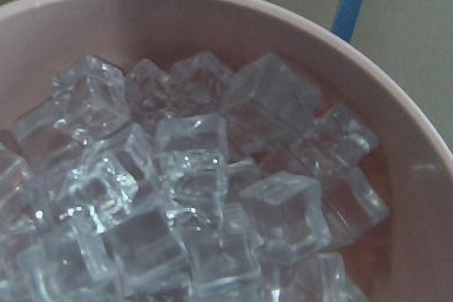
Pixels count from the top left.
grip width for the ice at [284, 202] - 1.0 inches
